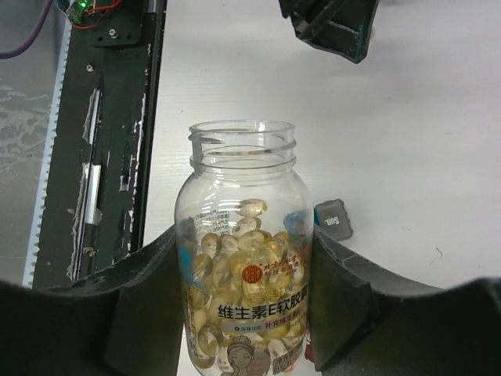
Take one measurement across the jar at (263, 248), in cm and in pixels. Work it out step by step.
Real size: about 4.5 cm
Opposite edges: (178, 248), (310, 248)
Size in the image = 310 - 178 = 132 px
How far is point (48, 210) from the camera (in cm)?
35.6
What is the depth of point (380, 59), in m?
0.341
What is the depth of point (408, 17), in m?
0.346
